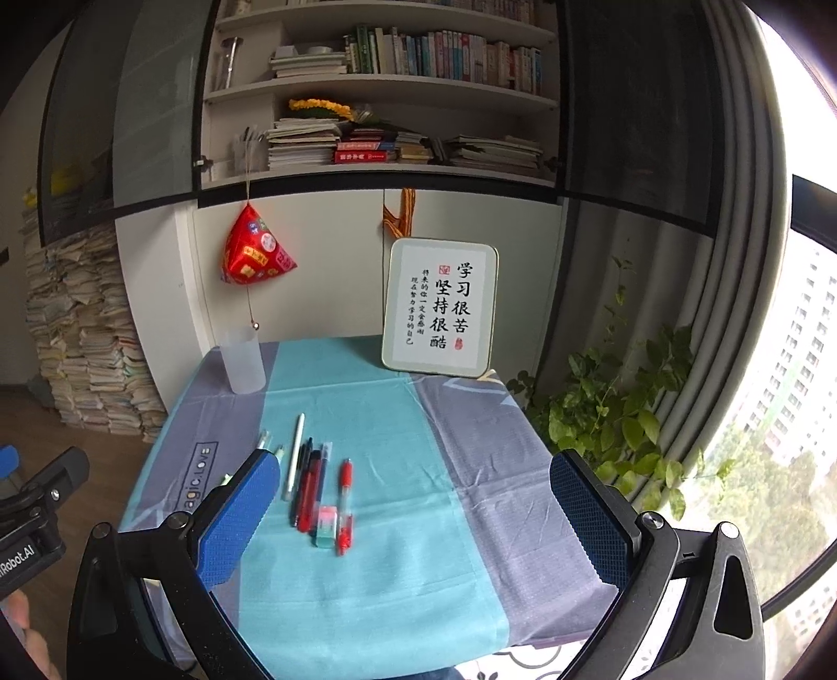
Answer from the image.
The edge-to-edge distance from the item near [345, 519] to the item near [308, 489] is 1.1 inches.
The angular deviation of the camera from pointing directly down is 63°.
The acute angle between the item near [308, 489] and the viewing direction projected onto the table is 6°.
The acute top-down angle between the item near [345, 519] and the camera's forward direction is 9°.
